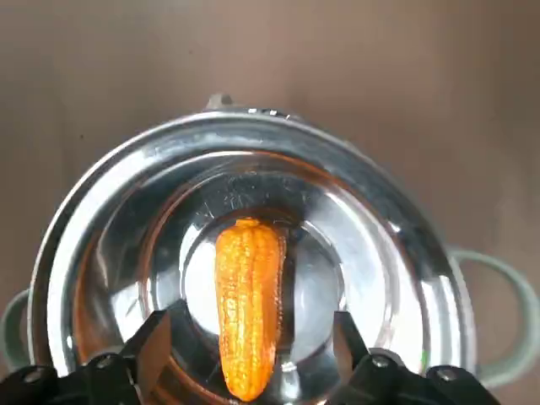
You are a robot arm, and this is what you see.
The pot near (110, 219) has a depth from the camera of 7.9 inches.
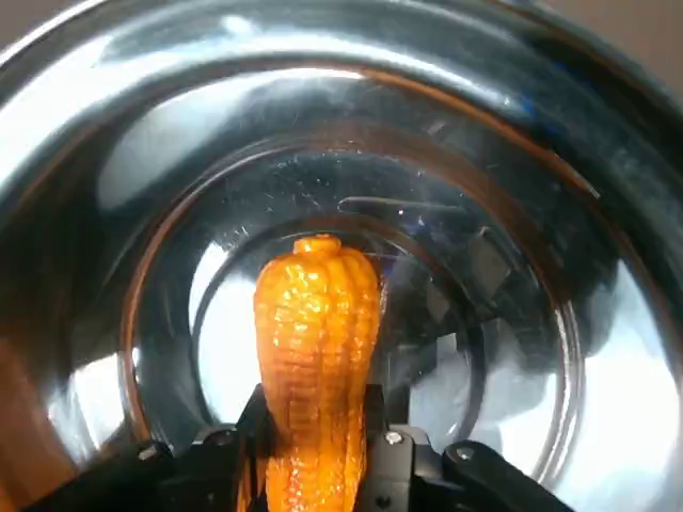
The surface at (609, 147) has a depth from the camera of 4.8 inches.
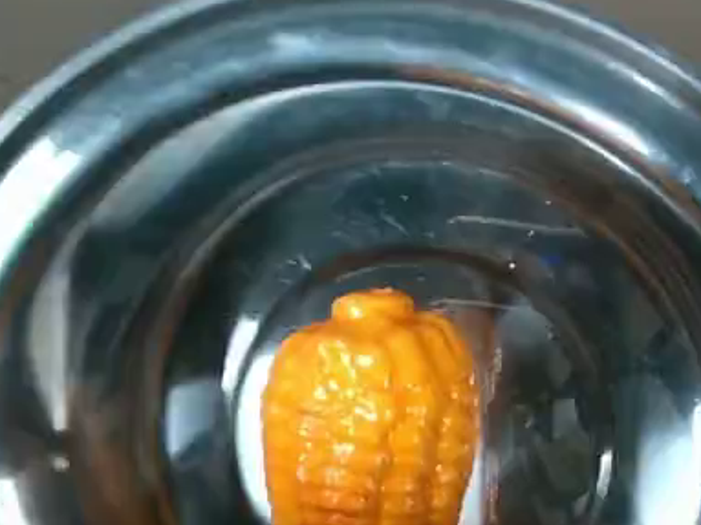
The orange corn cob near (368, 489) has a depth from the camera of 4.9 inches.
